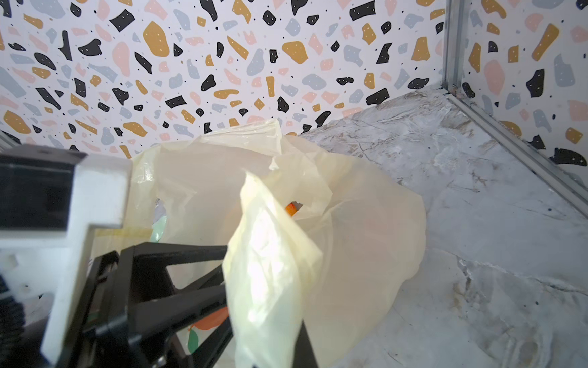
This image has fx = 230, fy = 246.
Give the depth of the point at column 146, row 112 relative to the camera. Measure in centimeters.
61.3 cm

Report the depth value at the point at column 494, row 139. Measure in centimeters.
40.5 cm

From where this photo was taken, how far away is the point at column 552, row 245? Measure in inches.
11.0 in

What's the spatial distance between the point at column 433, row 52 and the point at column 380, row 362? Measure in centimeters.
59.8 cm

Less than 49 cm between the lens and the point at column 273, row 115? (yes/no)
no

